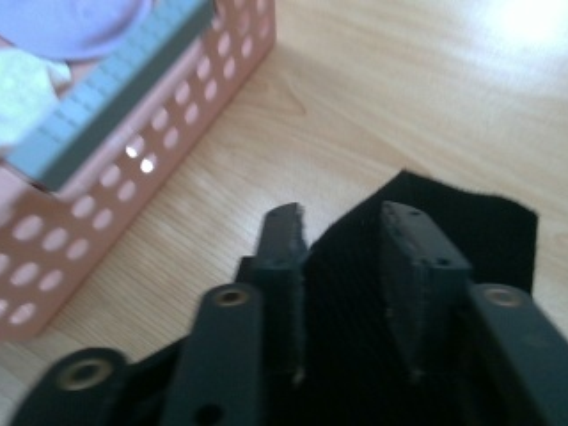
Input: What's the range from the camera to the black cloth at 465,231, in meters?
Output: From the viewpoint of this photo, the black cloth at 465,231 is 0.170 meters away.
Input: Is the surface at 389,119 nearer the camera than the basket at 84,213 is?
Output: No
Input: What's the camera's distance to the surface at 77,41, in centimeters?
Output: From where the picture was taken, the surface at 77,41 is about 21.7 centimeters away.
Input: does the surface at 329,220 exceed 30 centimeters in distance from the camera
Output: No
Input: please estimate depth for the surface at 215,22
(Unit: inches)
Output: The camera sees the surface at 215,22 at a depth of 6.1 inches.
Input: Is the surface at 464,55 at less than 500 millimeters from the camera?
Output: Yes
